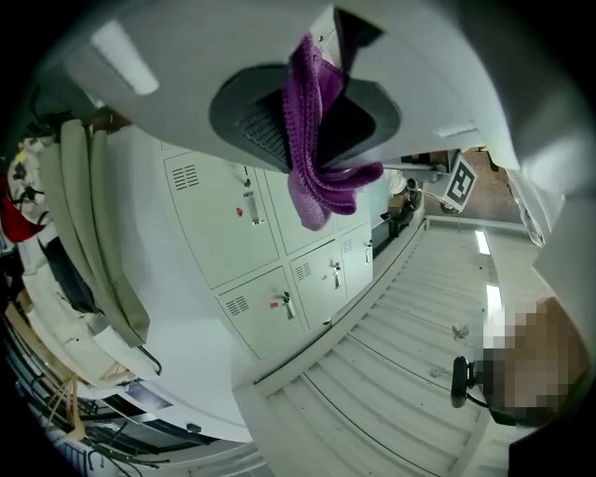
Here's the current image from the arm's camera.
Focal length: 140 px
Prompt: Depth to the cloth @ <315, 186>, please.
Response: 100 millimetres

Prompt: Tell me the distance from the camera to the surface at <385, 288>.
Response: 2121 millimetres

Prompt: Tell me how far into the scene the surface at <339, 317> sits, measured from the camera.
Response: 1650 millimetres

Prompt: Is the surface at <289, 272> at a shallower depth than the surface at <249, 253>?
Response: no

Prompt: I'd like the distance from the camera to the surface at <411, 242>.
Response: 2736 millimetres

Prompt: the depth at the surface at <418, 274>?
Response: 2139 millimetres

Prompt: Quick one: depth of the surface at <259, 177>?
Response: 436 millimetres

